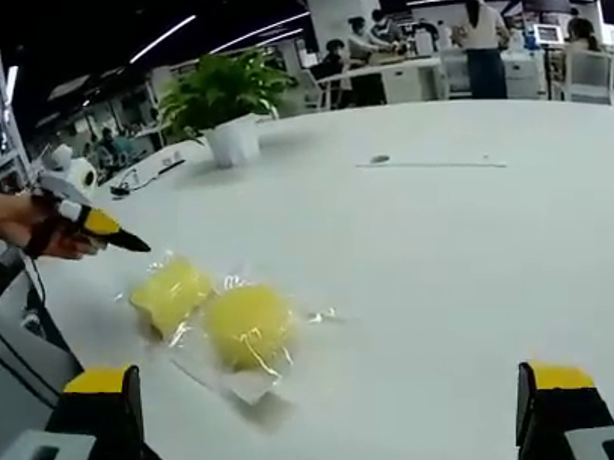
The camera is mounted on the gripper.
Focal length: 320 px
Q: Determine whether the spot at column 83, row 74 is located at a distance greater than 7600 millimeters from the camera. Reply YES or NO.
A: NO
Q: Determine whether the spot at column 311, row 49 is located at a distance greater than 10000 millimeters from the camera. Reply YES or NO.
A: NO
Q: Determine whether the spot at column 516, row 300 is located at a distance greater than 500 millimeters from the camera. Reply YES or NO.
A: NO
Q: Determine whether the spot at column 415, row 382 is located at a distance greater than 500 millimeters from the camera. Reply YES or NO.
A: NO
Q: Determine whether the spot at column 251, row 65 is located at a distance greater than 1000 millimeters from the camera. Reply YES or NO.
A: NO
Q: Determine whether the spot at column 602, row 190 is located at a distance greater than 700 millimeters from the camera. Reply YES or NO.
A: NO
